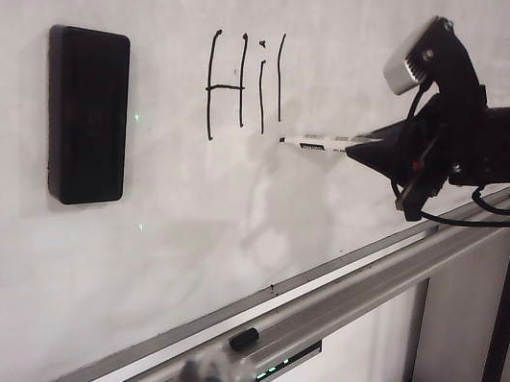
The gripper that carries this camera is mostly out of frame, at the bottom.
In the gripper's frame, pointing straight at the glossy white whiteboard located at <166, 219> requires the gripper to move down.
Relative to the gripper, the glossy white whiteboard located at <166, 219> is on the left.
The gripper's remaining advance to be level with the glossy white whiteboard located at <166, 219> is 0.286 meters.
